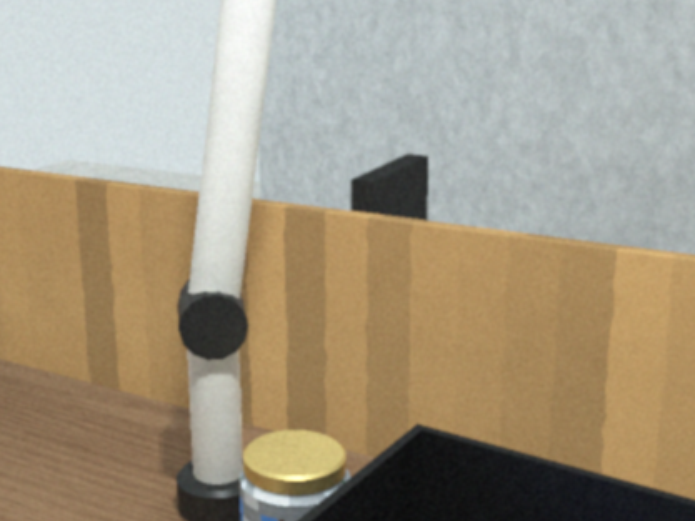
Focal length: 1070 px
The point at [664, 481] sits one hundred ten centimetres from the camera.
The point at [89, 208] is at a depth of one hundred thirty-five centimetres.
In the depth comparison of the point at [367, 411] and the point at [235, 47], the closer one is the point at [235, 47].
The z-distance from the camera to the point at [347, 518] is seventy centimetres.
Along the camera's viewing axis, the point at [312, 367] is one hundred twenty-five centimetres out.
